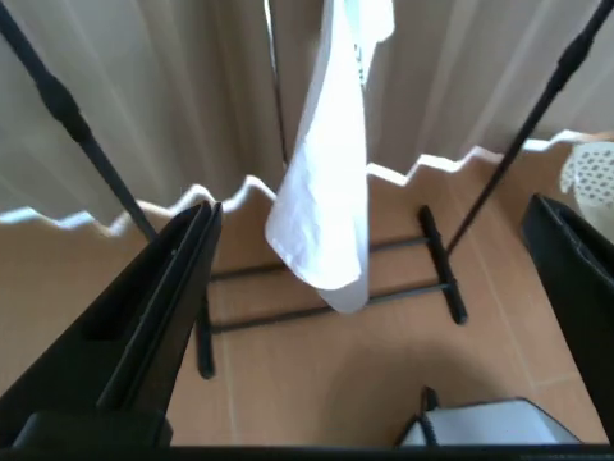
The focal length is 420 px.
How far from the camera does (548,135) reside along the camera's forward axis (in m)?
1.460

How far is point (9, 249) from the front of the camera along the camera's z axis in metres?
1.382

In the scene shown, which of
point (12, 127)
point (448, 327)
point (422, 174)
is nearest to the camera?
point (12, 127)

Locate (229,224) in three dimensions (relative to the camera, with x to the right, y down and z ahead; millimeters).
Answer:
(-249, -21, 1393)

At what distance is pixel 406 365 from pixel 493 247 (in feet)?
1.625

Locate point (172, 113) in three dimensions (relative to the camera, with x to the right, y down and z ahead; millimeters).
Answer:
(-334, -294, 1073)

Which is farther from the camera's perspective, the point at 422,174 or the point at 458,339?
the point at 422,174

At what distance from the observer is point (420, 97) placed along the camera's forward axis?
45.45 inches

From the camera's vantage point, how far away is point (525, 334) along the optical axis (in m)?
1.206

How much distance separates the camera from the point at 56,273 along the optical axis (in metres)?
1.339

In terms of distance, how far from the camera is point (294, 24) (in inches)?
34.84

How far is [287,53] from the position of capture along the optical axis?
3.094ft

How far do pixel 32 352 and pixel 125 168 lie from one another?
1.905ft

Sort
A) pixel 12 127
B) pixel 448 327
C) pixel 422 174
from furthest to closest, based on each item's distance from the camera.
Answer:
pixel 422 174, pixel 448 327, pixel 12 127

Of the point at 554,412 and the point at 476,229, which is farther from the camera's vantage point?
the point at 476,229

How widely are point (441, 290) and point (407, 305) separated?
0.122 m

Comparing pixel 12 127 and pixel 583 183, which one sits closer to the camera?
pixel 12 127

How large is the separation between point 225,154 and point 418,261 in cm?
68.0

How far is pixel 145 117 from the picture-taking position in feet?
3.500

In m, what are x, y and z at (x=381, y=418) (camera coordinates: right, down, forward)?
(0.203, 0.504, 1.111)

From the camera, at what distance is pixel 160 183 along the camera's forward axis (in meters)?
1.294

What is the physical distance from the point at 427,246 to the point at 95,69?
1019 mm

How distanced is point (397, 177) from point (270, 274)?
1.852 feet
